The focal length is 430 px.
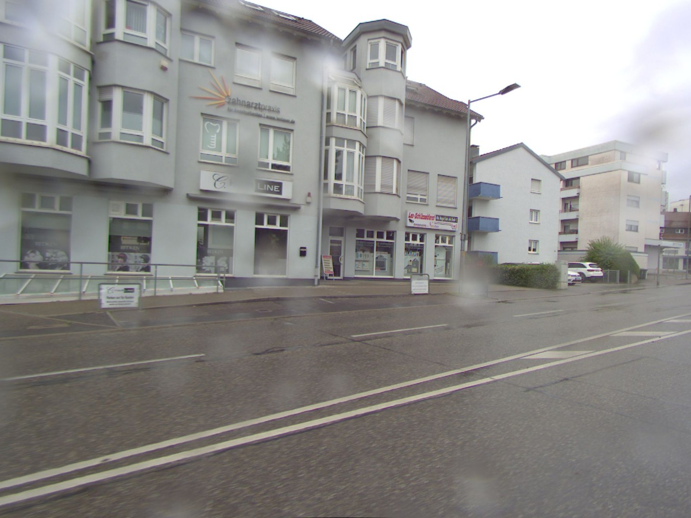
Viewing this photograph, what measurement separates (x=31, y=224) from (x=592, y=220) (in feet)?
181

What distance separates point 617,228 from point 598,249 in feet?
53.0

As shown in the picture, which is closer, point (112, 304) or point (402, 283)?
point (112, 304)

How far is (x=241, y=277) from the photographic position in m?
16.2

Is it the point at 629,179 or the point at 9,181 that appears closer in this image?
the point at 9,181

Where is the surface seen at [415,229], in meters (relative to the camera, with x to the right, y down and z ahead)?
(3.89, -1.56, 23.59)

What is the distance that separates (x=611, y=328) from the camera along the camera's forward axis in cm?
940

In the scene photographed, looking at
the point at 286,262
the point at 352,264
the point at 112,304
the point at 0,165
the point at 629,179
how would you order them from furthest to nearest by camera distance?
the point at 629,179, the point at 352,264, the point at 286,262, the point at 0,165, the point at 112,304

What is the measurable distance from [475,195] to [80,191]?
95.2 ft

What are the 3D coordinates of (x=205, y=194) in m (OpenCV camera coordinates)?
(-5.04, -2.24, 15.28)

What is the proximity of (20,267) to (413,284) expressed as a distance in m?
13.4

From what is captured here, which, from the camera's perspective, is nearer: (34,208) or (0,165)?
(0,165)

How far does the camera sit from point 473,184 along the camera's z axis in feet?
112

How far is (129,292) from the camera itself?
11.0m

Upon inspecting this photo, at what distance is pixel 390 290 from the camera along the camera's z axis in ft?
53.5

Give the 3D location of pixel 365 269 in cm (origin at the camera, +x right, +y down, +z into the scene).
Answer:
(105, 52, 2260)

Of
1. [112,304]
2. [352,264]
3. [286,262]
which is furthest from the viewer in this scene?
[352,264]

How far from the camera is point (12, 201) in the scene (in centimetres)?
1303

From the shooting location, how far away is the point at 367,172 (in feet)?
67.4

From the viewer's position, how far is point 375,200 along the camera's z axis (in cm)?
2029

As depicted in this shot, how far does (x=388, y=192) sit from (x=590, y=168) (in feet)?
141

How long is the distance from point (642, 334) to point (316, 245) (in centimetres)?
1153

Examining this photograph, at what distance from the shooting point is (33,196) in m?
13.4
